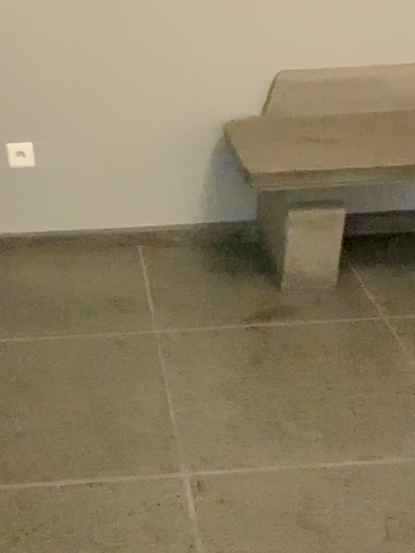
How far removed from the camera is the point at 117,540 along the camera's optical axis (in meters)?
2.11

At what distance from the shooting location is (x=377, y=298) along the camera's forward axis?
10.3ft

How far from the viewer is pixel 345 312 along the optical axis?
3041 mm

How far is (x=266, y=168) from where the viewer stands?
9.64 feet

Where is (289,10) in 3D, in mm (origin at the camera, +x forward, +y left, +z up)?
(3206, -265, 863)

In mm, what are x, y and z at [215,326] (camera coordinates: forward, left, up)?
(2957, -21, -148)

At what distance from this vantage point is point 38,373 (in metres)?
2.71

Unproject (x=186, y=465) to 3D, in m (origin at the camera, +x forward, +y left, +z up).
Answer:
(2.35, 0.05, -0.45)

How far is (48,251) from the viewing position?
11.1 feet

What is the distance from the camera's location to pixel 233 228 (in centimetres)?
352

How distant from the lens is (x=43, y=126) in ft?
10.7

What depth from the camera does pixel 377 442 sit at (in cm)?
244
